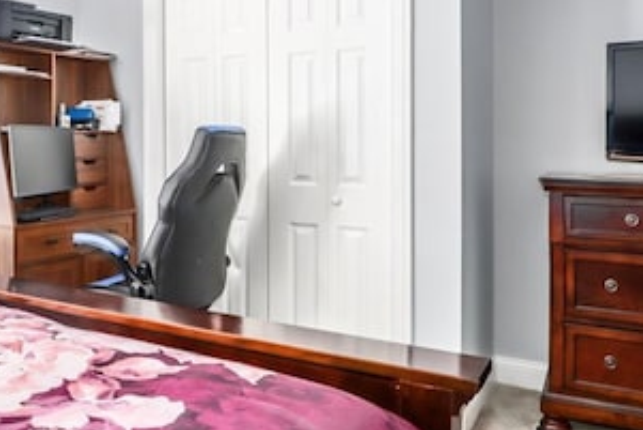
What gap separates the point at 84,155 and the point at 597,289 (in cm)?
247

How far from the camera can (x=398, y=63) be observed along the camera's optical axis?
268 centimetres

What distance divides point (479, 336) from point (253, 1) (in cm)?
195

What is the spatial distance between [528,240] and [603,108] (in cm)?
73

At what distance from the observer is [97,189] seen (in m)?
3.30

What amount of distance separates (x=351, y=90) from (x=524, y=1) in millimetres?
1061

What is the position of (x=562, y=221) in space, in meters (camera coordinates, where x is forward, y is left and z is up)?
(2.66, -0.96, -0.01)

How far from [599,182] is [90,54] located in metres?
2.44

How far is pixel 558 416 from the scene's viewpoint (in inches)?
108

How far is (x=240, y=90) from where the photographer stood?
307cm

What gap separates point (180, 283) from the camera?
7.26ft

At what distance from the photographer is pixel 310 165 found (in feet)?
9.81

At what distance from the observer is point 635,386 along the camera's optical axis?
2.64 metres

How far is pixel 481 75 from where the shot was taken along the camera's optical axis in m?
2.98

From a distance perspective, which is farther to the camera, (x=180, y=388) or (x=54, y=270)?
(x=54, y=270)

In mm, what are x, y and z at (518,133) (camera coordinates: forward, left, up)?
(3253, -972, 425)

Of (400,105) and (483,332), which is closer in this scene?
(400,105)

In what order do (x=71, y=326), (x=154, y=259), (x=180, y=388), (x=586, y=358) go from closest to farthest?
(x=180, y=388)
(x=71, y=326)
(x=154, y=259)
(x=586, y=358)

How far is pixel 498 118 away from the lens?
3283 millimetres

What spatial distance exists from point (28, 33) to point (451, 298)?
2269mm

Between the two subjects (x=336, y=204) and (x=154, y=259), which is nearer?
(x=154, y=259)

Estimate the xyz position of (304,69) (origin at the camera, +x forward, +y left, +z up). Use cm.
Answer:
(293, 9, 70)

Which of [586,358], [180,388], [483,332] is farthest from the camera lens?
[483,332]
